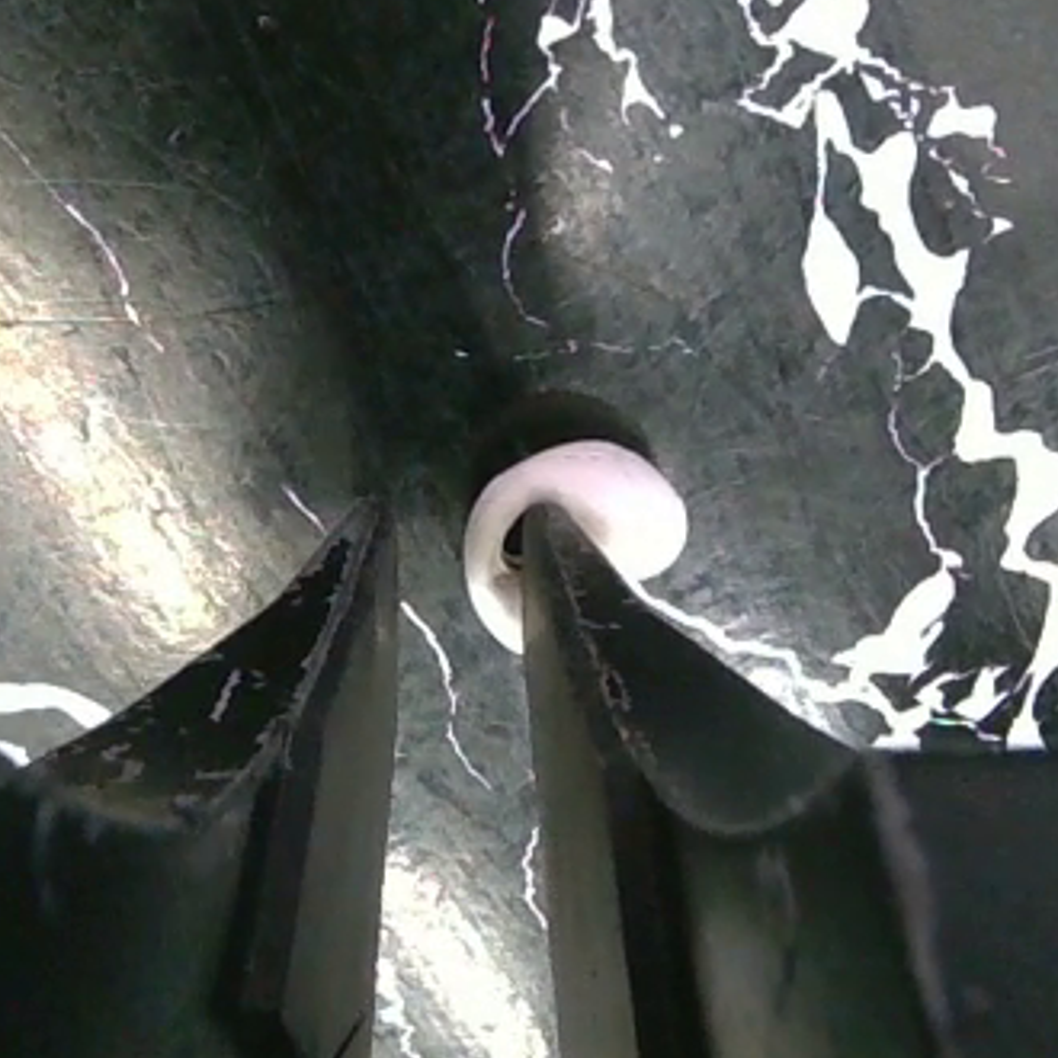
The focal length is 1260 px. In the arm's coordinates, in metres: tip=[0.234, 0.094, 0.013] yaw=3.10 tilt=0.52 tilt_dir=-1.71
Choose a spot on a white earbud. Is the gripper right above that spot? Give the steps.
White earbud: at (617, 495)
Going straight down, the gripper lands at: (449, 506)
Offset right in the picture ~ 0.020 m
Offset up in the picture ~ 0.004 m
Picture right, in the arm's axes = (cos(yaw), sin(yaw)) = (cos(3.10), sin(3.10)) = (-0.999, 0.042)
Picture up, in the arm's axes = (-sin(yaw), cos(yaw)) = (-0.042, -0.999)
Move = offset right * picture right + offset up * picture up = 0.020 * (-0.999, 0.042) + 0.004 * (-0.042, -0.999) = (-0.020, -0.003) m
Target = tip + move = (0.234, 0.094) + (-0.020, -0.003) = (0.214, 0.091) m
Distance to move = sqrt((-0.020)**2 + (-0.003)**2) = 0.02022 m
Lined up (within 0.02 m)? 0.02022 >= 0.02, so no
